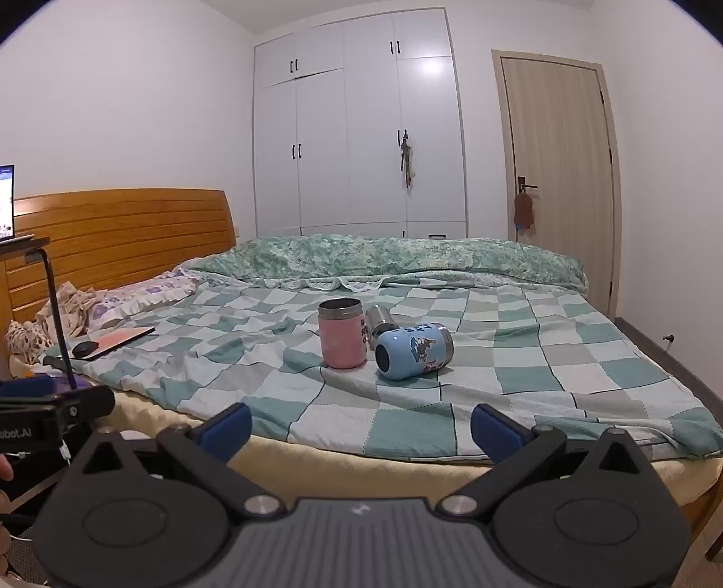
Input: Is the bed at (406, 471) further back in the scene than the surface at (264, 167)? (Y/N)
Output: N.
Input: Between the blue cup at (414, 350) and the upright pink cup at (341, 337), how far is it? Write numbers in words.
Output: Thirteen centimetres.
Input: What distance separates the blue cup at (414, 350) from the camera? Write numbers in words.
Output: Fifty-two centimetres.
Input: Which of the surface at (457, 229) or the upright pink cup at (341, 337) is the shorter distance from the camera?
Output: The upright pink cup at (341, 337).
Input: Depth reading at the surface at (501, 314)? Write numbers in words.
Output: Eighty-four centimetres.
